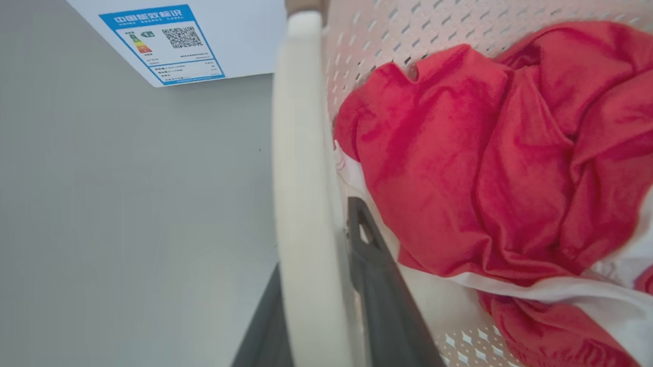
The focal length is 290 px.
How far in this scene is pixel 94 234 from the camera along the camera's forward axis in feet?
0.941

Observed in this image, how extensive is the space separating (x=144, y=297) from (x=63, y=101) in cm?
21.6

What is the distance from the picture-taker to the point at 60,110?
0.998 ft

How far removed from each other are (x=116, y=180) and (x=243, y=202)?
14.8 centimetres

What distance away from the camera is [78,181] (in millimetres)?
295

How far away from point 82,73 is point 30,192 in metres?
0.129

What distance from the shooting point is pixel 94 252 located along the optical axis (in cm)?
28.4

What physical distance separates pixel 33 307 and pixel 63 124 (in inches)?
6.94

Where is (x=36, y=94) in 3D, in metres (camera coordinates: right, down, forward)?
(-0.296, -0.091, 0.305)

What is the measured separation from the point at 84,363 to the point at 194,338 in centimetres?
9.8

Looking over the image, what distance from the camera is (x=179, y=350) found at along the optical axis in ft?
0.880

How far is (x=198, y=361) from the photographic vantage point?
268 millimetres

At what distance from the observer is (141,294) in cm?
27.8

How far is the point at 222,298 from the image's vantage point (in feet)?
0.913

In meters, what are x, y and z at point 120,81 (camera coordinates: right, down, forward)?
(-0.212, -0.106, 0.312)

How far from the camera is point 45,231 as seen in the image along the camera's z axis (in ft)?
0.934

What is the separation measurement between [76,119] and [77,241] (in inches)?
4.79

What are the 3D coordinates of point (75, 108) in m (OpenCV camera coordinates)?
(-0.254, -0.076, 0.305)
